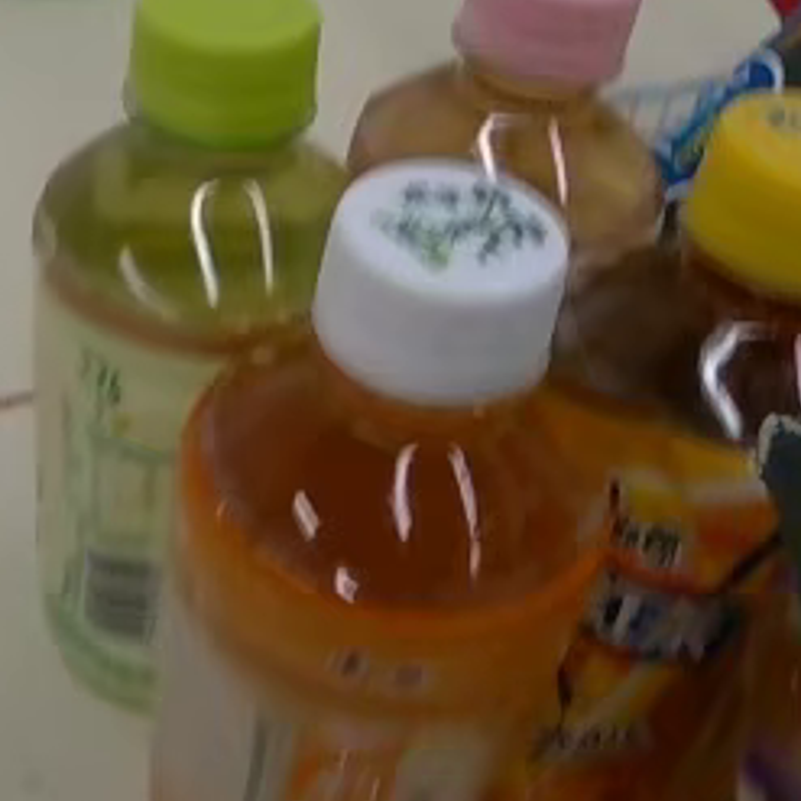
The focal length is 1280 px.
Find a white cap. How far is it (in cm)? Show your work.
Pixel: (442, 283)
Edges: (326, 258), (554, 309)
Span in pixels = √((554 − 326)² + (309 − 258)²) = 234 px
Real span ≈ 2.8 cm
Distance = focal length × real span / span in pixels = 1280 × 2.8 / 234 = 15.3 cm
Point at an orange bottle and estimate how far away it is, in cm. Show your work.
Pixel: (377, 585)
Edges: (175, 547), (580, 601)
Span in pixels = √((580 − 175)² + (601 − 547)²) = 409 px
Real span ≈ 5.6 cm
Distance = focal length × real span / span in pixels = 1280 × 5.6 / 409 = 17.5 cm
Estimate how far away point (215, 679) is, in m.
0.183
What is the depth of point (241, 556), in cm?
16.8
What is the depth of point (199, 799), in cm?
20.6
